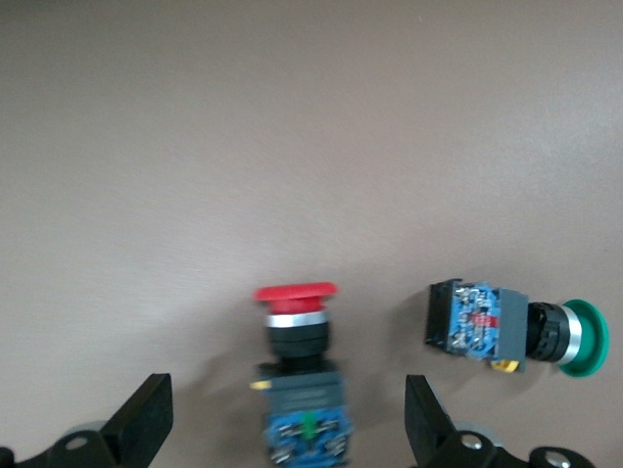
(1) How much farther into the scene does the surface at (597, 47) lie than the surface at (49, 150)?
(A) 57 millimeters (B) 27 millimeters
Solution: A
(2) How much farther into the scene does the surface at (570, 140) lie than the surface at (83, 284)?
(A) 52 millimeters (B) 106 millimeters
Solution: A
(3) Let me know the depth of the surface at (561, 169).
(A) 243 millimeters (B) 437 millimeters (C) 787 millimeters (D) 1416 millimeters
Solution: A
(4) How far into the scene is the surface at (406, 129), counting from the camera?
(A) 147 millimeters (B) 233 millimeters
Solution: B
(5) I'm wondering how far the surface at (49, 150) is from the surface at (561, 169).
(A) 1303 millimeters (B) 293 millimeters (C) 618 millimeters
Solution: B
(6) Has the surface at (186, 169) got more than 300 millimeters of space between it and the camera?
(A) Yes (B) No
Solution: B
